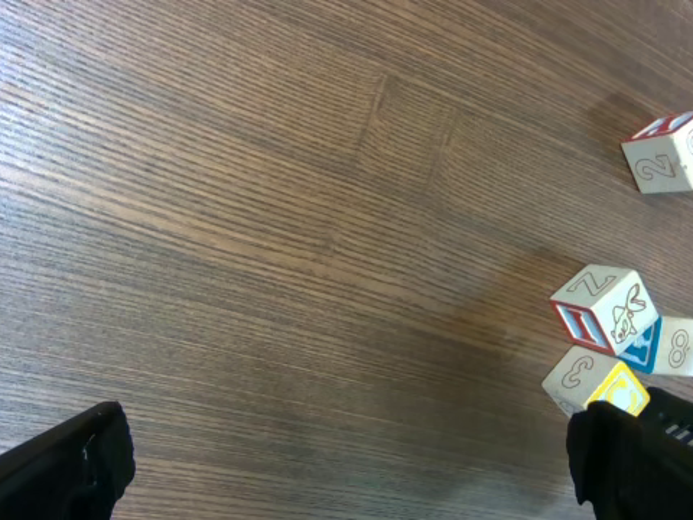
Quick one: depth of the lone block at (682,149)? No need to be exact. -> 21cm
The spot at pixel (207,465) and the spot at pixel (20,42): which one is nearer to the camera? -> the spot at pixel (20,42)
Estimate how far from the lens the red-framed block at (599,306) is. No need to be exact. -> 21cm
How far away from the viewer does the spot at pixel (214,389) sit? No need to be exact. -> 19cm
